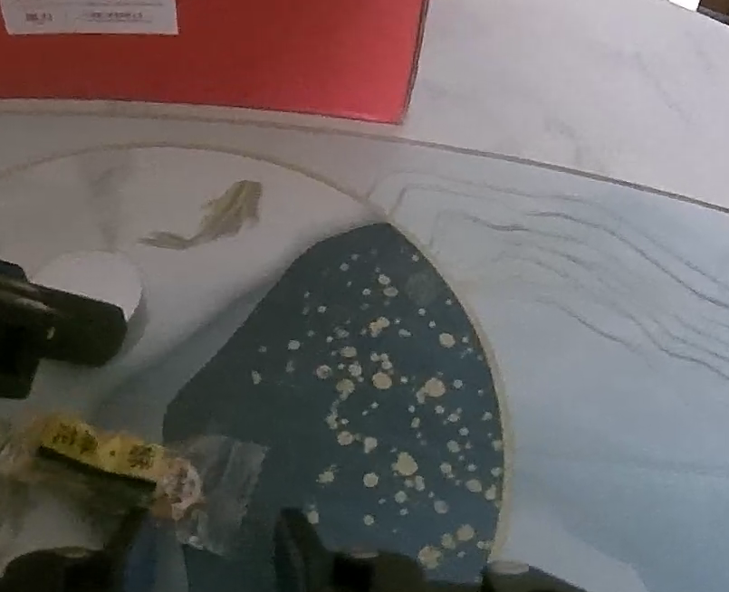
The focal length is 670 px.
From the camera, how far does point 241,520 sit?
17.4 cm

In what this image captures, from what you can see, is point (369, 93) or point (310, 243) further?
point (369, 93)

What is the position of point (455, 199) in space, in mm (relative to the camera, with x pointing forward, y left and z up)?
(274, -38, 39)

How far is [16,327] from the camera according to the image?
0.113m

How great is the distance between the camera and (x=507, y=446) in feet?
0.663

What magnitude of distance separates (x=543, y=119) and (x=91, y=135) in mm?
216

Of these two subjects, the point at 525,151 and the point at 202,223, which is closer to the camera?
the point at 202,223

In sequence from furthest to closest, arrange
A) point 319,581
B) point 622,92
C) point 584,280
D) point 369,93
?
point 622,92, point 369,93, point 584,280, point 319,581

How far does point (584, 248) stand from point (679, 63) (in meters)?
0.238

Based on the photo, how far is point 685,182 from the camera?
1.029 feet

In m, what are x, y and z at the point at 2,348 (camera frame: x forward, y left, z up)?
(0.110, 0.066, -0.009)

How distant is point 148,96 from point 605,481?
247mm

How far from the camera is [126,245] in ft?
0.766

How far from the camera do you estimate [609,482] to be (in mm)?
199

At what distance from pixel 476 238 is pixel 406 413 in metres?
0.086

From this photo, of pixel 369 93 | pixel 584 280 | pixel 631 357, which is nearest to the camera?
pixel 631 357

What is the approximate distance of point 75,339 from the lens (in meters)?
0.168

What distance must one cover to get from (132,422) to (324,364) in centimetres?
6.2

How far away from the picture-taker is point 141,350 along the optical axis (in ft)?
0.673

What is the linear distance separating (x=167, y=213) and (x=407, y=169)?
10.1 centimetres

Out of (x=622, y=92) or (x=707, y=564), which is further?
(x=622, y=92)

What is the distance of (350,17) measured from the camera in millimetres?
257

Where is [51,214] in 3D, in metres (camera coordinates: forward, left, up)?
(0.241, 0.119, 0.034)
